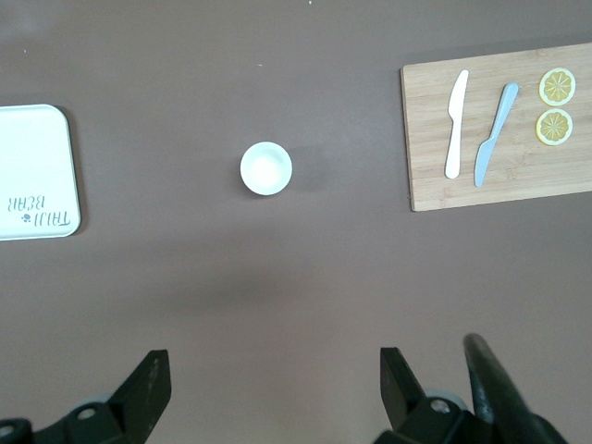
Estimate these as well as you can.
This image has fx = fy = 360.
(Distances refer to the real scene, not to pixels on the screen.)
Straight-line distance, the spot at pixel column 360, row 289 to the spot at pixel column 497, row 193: 11.2 in.
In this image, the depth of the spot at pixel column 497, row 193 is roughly 23.7 in.
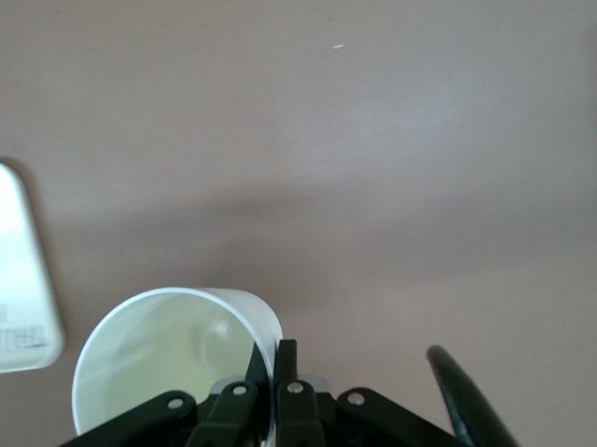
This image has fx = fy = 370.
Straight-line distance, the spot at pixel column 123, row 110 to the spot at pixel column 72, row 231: 5.2 in.
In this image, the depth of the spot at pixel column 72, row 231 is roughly 14.4 in.
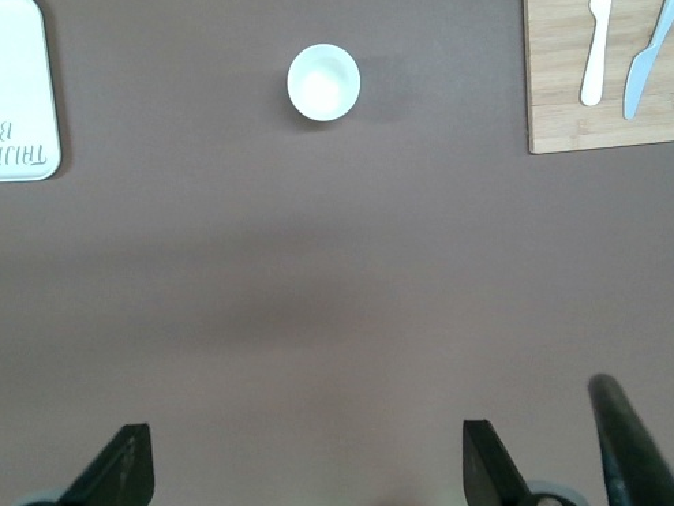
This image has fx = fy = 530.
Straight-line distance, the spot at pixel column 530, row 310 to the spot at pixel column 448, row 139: 9.4 in.
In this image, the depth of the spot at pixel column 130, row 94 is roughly 24.7 in.
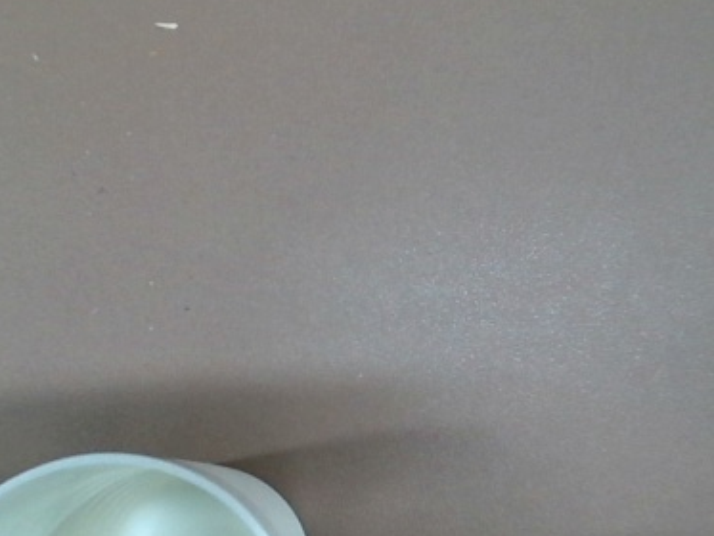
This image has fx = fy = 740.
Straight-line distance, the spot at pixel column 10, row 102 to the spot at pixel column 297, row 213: 3.5 in.
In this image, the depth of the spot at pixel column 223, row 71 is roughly 8.7 in.
